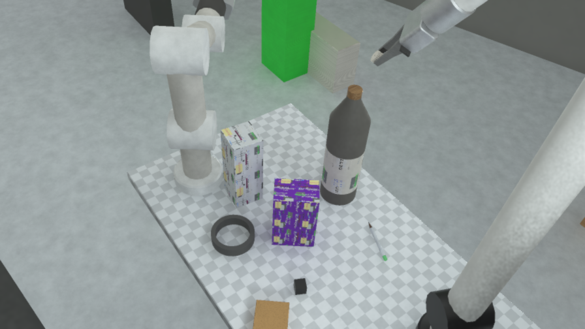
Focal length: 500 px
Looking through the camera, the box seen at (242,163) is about 1080 millimetres away.
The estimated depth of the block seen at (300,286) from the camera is 1013 millimetres.
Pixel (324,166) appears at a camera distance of 1149 millimetres.
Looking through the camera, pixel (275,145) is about 1331 millimetres away.
